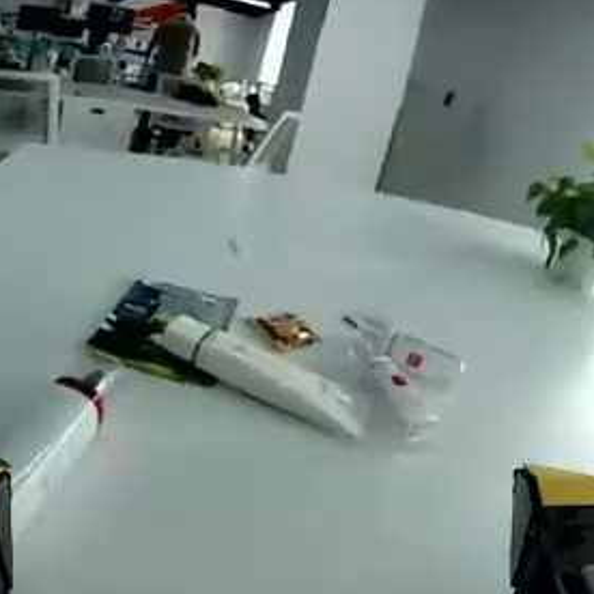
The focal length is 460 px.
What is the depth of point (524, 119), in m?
2.63
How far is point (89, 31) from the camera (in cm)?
425.0
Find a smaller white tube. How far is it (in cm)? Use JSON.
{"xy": [233, 360], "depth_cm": 37.1}
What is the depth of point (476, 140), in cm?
305.3
